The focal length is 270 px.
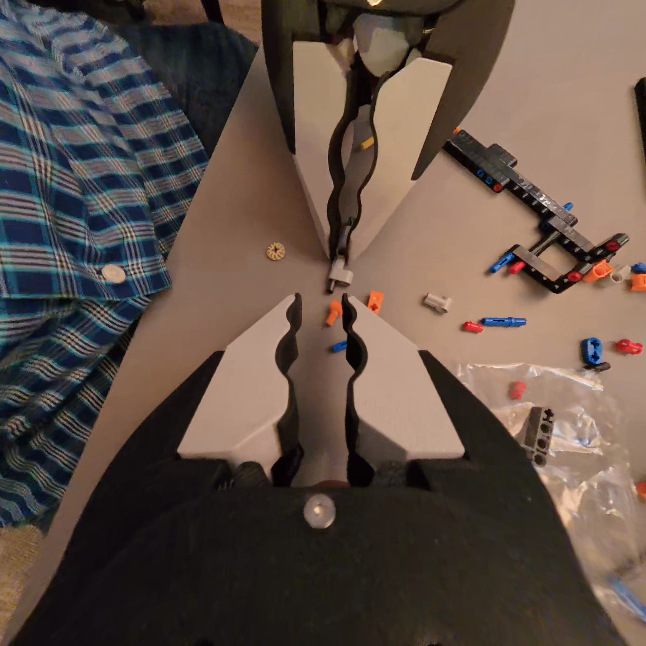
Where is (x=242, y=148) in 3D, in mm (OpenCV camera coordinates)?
(-63, -137, 213)

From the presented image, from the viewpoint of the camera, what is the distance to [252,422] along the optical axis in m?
0.069

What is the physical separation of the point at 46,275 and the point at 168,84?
207 mm

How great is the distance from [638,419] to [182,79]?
1.298 ft

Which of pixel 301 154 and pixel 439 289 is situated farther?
pixel 439 289

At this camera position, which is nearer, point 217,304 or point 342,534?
point 342,534

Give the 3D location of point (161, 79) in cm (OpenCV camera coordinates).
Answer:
(-13.2, -19.9, 22.1)

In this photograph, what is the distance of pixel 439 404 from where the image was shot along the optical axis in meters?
0.075

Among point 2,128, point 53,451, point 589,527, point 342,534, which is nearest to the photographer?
point 342,534

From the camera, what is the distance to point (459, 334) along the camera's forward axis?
0.551 ft

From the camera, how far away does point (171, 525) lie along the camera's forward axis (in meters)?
0.047

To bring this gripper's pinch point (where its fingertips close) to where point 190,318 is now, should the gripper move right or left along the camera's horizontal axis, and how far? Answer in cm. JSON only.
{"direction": "left", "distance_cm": 8.8}

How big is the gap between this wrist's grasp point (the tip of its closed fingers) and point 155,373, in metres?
0.118

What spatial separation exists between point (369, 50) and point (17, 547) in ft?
4.696

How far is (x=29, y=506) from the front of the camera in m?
0.195

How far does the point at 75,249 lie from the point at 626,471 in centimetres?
30.3

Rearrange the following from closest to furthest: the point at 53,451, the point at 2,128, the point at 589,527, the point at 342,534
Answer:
the point at 342,534
the point at 2,128
the point at 589,527
the point at 53,451

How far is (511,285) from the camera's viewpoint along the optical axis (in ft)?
0.569

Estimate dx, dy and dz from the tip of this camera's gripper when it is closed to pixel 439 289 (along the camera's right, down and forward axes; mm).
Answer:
(75, -7, 23)

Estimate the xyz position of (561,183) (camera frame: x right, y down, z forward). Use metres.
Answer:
(0.167, -0.098, 0.190)

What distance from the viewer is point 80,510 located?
0.507 ft

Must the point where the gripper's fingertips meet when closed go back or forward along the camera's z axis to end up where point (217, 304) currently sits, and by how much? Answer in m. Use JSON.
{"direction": "forward", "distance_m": 0.029}

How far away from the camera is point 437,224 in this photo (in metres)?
0.188

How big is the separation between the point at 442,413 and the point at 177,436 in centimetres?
6.8

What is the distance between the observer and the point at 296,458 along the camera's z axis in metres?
0.155

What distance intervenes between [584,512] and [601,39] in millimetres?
349

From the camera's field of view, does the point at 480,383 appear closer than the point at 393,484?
No
